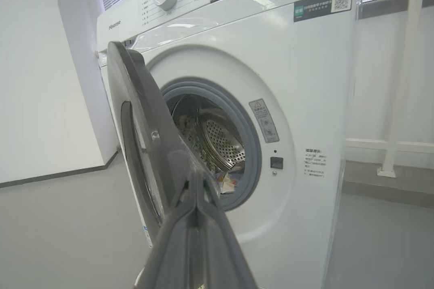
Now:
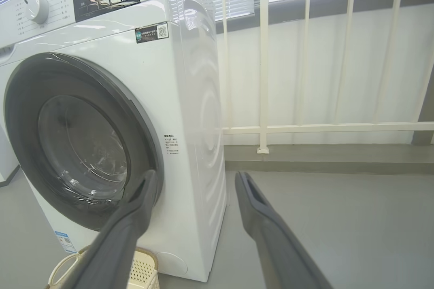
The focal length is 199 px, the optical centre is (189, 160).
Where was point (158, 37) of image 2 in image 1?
[331, 11]
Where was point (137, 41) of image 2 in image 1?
[295, 18]
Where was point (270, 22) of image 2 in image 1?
[423, 4]
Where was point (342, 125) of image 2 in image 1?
out of view
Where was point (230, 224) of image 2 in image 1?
[339, 265]
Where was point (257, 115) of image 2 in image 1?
[385, 126]
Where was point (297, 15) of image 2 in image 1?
out of view
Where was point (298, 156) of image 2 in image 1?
out of view
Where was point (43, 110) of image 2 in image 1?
hidden
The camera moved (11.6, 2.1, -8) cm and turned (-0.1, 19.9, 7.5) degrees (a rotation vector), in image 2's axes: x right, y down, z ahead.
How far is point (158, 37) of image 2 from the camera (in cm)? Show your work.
In image 1: (331, 11)
Lens distortion: too large to triangulate
Estimated depth ≈ 35.4 cm
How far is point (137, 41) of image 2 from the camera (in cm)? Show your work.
In image 1: (295, 18)
Lens distortion: too large to triangulate
Estimated depth ≈ 36.7 cm
